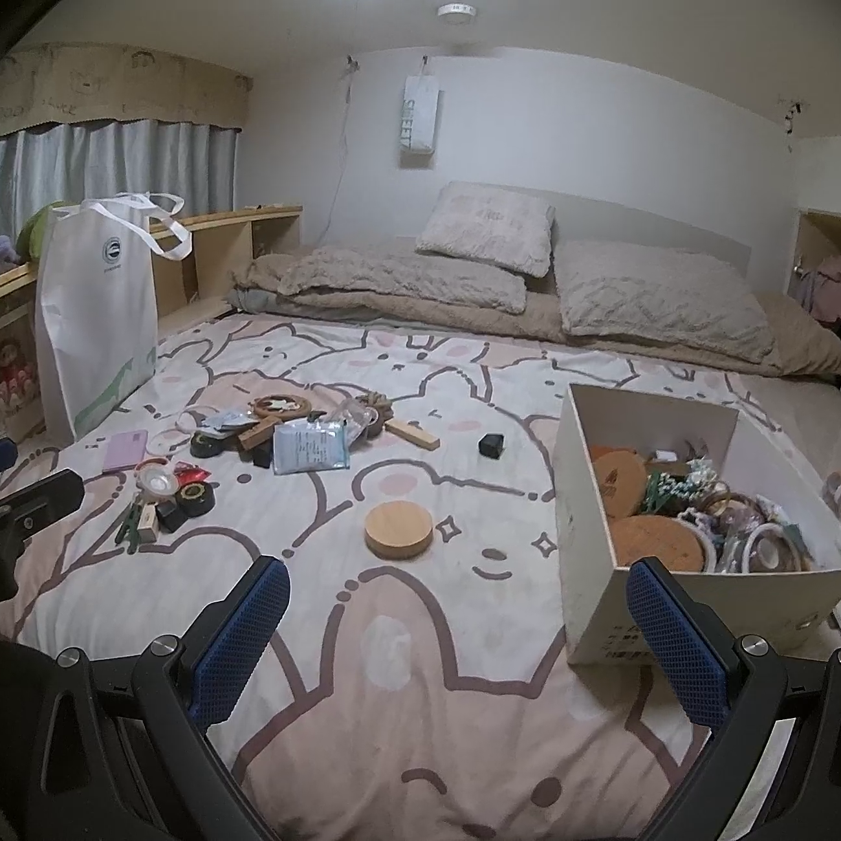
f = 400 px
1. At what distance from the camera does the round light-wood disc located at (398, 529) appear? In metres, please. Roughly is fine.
~0.38 metres
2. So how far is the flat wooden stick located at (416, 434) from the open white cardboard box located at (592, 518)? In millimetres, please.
~311 millimetres
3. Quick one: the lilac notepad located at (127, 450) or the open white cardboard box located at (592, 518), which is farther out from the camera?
the lilac notepad
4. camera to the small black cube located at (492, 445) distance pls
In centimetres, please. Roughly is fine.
~51 centimetres
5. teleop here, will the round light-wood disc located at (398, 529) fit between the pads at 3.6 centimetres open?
no
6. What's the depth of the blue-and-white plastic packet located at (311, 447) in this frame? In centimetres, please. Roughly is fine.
~48 centimetres
